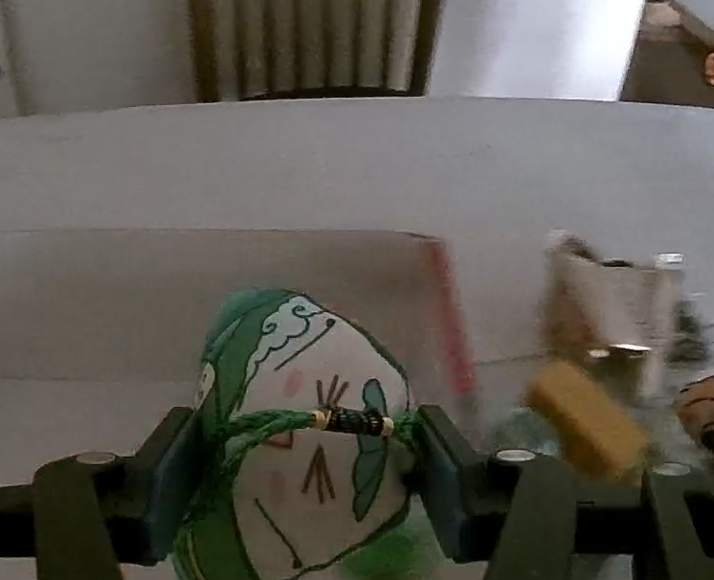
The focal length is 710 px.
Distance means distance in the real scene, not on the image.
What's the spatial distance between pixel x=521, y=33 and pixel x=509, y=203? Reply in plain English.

approx 96.4 cm

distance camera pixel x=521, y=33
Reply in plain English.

The depth is 136.4 cm.

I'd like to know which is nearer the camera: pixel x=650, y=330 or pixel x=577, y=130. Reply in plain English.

It looks like pixel x=650, y=330 is nearer.

